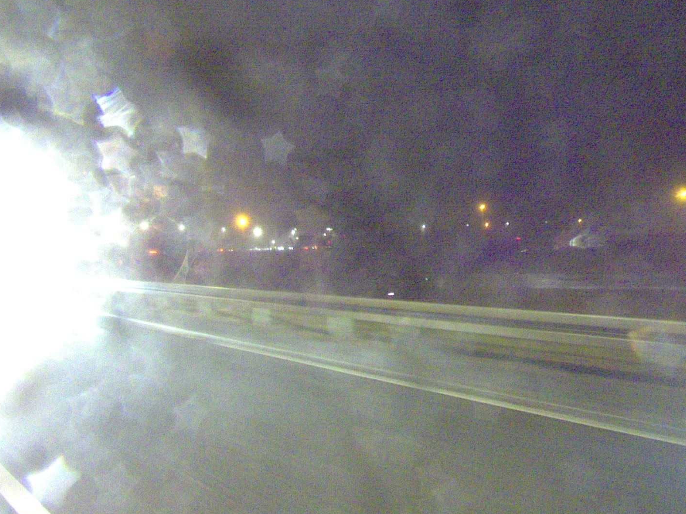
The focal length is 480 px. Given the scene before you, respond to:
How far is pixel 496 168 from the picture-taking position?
445 inches

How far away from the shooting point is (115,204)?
2037 centimetres

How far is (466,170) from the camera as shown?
1388 cm

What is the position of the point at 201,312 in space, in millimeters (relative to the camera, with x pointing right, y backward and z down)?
(-3183, -10821, 1206)

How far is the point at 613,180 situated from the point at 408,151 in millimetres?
5645

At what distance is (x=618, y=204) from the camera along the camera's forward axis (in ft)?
33.6

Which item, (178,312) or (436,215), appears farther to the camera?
(436,215)

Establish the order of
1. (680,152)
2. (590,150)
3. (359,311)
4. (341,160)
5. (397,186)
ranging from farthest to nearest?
1. (341,160)
2. (397,186)
3. (590,150)
4. (680,152)
5. (359,311)

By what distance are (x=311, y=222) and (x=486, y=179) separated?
36.1 feet

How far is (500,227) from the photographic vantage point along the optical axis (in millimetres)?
10845

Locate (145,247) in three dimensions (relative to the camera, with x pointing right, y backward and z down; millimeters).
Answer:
(-11869, -28723, -564)

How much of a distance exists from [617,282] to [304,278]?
8.56 metres

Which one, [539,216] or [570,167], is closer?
[539,216]

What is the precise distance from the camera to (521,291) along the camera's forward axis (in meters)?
9.26

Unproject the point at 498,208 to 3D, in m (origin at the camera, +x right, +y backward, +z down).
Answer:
(4.35, -13.49, -1.32)

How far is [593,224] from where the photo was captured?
36.8ft

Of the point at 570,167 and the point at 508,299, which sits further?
the point at 570,167

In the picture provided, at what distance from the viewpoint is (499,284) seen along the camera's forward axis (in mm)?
9536

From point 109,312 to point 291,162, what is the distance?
10936 millimetres

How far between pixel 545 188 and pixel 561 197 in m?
1.62

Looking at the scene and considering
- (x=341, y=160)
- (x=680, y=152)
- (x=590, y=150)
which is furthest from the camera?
(x=341, y=160)

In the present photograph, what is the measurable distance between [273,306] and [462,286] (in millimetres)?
4380

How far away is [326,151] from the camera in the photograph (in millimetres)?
21418
